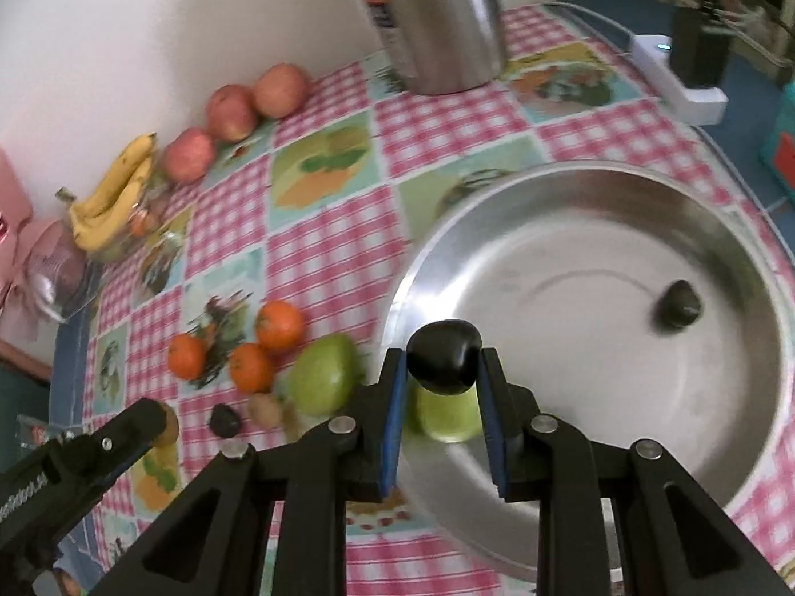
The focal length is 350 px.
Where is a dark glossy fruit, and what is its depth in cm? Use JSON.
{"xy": [442, 353], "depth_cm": 11.6}
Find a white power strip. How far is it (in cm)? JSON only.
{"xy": [678, 87], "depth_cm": 21.6}
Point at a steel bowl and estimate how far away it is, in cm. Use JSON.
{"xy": [553, 176], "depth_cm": 20.3}
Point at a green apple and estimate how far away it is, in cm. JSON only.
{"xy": [324, 376], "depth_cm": 18.4}
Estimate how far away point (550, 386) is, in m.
0.180
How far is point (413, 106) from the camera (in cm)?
31.6
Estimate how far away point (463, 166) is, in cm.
26.2
